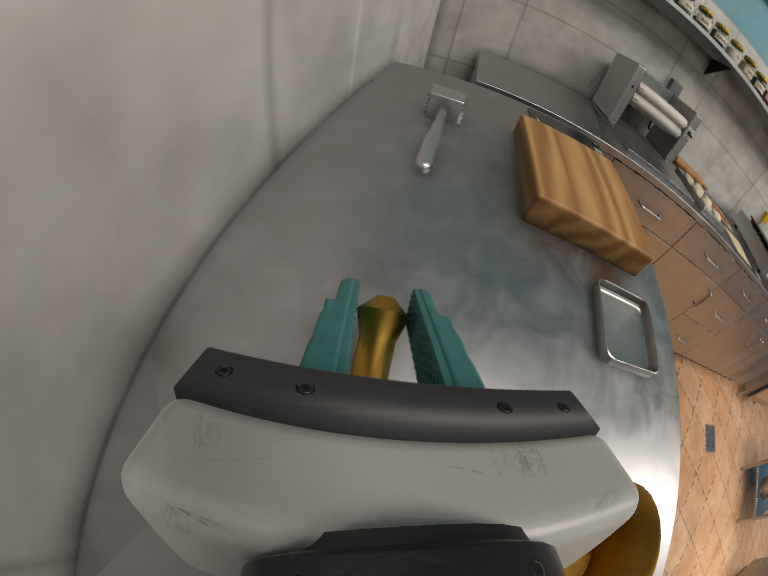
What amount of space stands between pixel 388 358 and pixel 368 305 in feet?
0.103

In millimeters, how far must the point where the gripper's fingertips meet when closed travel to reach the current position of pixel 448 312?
99

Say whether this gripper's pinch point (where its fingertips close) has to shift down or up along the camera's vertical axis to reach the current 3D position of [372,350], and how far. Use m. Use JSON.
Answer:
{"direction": "down", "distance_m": 0.025}

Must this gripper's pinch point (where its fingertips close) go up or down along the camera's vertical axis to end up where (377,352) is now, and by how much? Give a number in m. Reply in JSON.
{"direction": "down", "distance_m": 0.026}

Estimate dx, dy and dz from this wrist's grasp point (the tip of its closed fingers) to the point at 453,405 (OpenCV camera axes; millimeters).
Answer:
(17, 20, -117)

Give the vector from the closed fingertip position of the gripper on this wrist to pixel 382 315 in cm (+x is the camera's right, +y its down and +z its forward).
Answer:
(0.0, 0.6, -2.5)

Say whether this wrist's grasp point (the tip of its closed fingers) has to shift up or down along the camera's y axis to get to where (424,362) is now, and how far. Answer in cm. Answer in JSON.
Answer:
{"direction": "down", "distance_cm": 2.3}

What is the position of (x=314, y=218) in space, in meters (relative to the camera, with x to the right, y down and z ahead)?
(-0.072, -0.072, 0.298)

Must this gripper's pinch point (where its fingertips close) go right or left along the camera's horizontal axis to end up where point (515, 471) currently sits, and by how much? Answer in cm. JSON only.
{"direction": "right", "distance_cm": 2.7}

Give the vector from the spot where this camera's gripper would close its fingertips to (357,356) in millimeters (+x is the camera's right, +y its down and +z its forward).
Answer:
(-14, 29, -23)

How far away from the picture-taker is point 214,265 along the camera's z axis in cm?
25.1

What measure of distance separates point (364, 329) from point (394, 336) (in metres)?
0.017

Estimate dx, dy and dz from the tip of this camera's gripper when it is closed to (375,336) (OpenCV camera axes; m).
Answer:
(-0.004, 0.018, -0.024)

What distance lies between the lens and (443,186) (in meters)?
0.359

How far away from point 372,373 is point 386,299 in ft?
0.138

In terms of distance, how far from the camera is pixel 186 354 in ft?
0.672

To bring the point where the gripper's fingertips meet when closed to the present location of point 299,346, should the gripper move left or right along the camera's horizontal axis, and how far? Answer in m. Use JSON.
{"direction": "left", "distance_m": 0.066}

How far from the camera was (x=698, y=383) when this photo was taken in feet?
4.333

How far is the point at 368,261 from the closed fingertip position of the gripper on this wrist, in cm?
10.1

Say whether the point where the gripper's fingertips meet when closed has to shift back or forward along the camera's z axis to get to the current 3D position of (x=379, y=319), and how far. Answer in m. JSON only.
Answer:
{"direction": "back", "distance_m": 0.024}
